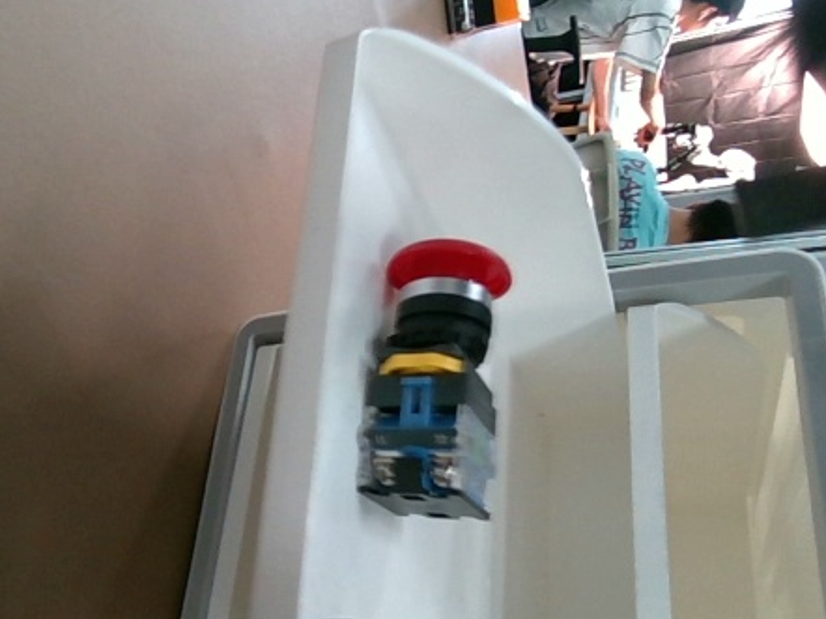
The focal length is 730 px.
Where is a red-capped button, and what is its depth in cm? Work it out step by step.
Location: (440, 259)
Endpoints: (391, 261), (509, 270)
Size in the image = √((509 - 391)² + (270 - 261)²) = 118 px
True size ≈ 3.6 cm
Distance from the camera = focal length × true size / size in the image = 730 × 3.6 / 118 = 22.3 cm
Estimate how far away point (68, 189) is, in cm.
30.6
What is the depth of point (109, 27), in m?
0.332
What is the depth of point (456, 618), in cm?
27.1
